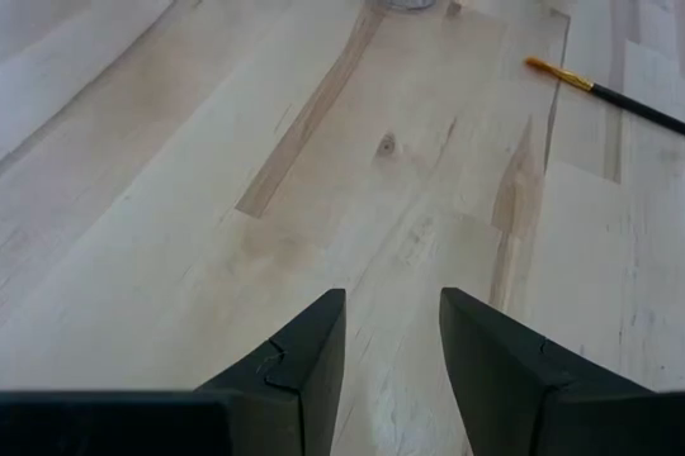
On the wrist cam picture, the brush @ x=641, y=109 is away from where the fingers aim, vertically, by 4 cm up.
Ignoring sideways offset, the brush @ x=641, y=109 is ahead of the fingertips along the gripper's axis by 18 cm.
Taken left-right from the claw, the brush @ x=641, y=109 is located 17 cm to the right.
